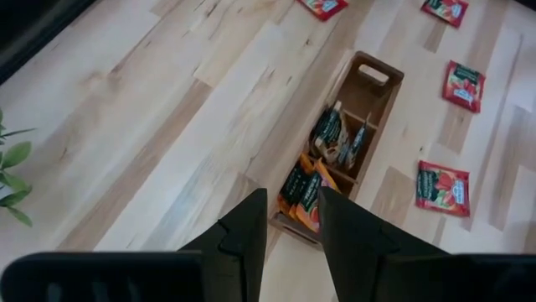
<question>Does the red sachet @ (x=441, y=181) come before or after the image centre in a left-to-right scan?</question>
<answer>After</answer>
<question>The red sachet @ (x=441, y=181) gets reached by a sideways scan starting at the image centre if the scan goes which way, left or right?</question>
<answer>Right</answer>
